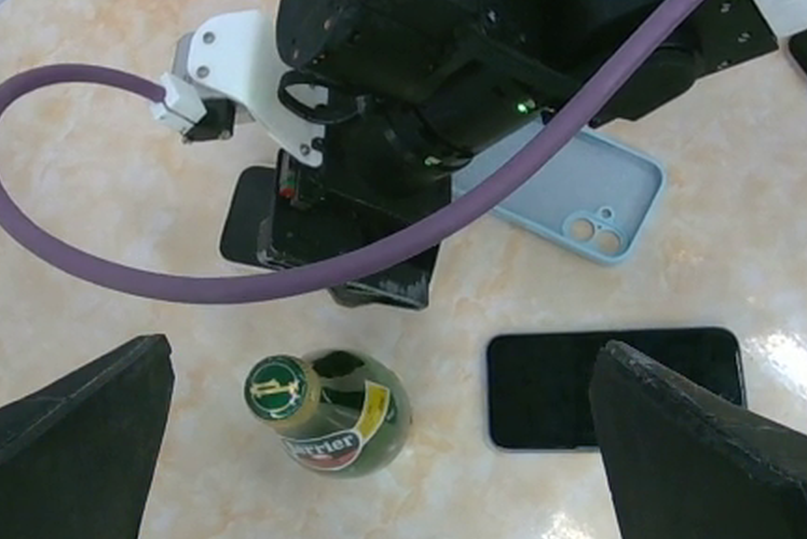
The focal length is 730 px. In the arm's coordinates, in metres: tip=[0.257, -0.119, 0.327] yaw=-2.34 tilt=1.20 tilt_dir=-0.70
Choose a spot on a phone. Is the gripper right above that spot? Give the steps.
Phone: pixel (537, 373)
Spot straight below the gripper: (478, 461)
Gap right in the picture ≈ 0.038 m
Gap up in the picture ≈ 0.051 m
Picture right, in the arm's axes = (cos(yaw), sin(yaw)) = (cos(-2.34), sin(-2.34)) = (-0.696, -0.718)
Picture up, in the arm's axes = (-sin(yaw), cos(yaw)) = (0.718, -0.696)
Move = gap right × picture right + gap up × picture up = 0.038 × (-0.696, -0.718) + 0.051 × (0.718, -0.696) = (0.010, -0.063) m
Goal = tip + move = (0.257, -0.119) + (0.010, -0.063) = (0.267, -0.182) m
Distance to move = √(0.010² + (-0.063)²) = 0.064 m
Lined up (within 0.02 m)? 0.064 ≥ 0.02, so no
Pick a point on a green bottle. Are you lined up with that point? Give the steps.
Green bottle: pixel (338, 411)
Spot straight below the gripper: (478, 461)
Gap right in the picture ≈ -0.050 m
Gap up in the picture ≈ 0.013 m
Picture right, in the arm's axes = (cos(yaw), sin(yaw)) = (cos(-2.34), sin(-2.34)) = (-0.696, -0.718)
Picture up, in the arm's axes = (-sin(yaw), cos(yaw)) = (0.718, -0.696)
Move = gap right × picture right + gap up × picture up = -0.050 × (-0.696, -0.718) + 0.013 × (0.718, -0.696) = (0.044, 0.027) m
Goal = tip + move = (0.257, -0.119) + (0.044, 0.027) = (0.301, -0.092) m
Distance to move = √(0.044² + 0.027²) = 0.052 m
Lined up (within 0.02 m)? 0.052 ≥ 0.02, so no
